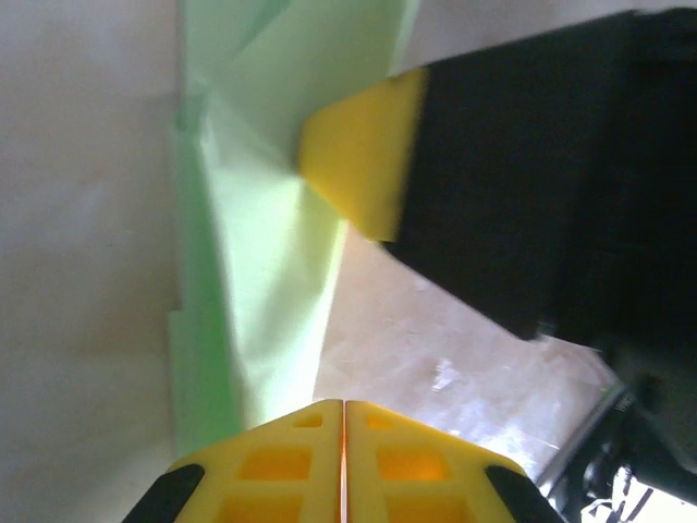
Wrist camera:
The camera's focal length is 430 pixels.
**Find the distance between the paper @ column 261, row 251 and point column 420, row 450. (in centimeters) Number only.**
6.1

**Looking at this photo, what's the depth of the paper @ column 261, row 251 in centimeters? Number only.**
10.8

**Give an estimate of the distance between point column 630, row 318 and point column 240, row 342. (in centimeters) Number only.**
8.5

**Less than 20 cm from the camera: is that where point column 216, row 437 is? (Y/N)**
Y

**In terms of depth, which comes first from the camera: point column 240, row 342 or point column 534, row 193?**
point column 534, row 193

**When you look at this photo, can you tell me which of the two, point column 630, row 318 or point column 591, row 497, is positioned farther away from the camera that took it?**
point column 591, row 497

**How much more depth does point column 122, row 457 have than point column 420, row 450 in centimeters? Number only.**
2.1

